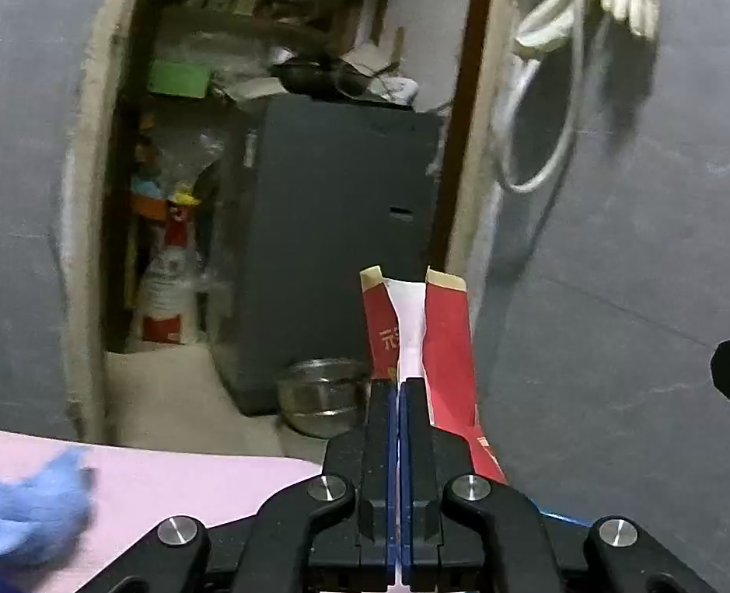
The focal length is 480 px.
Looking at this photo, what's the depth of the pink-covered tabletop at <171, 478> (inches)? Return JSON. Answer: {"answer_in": 12.6}
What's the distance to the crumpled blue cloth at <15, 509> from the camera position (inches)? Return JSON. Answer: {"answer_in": 7.2}
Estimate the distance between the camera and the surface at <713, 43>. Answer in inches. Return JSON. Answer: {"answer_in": 20.4}
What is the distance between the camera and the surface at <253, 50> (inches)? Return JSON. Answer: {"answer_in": 69.5}
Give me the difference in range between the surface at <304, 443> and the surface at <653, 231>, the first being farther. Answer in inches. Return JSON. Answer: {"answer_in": 16.9}
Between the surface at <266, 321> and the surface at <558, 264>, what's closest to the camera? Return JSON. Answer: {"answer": "surface at <558, 264>"}
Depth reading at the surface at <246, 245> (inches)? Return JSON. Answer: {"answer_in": 44.5}
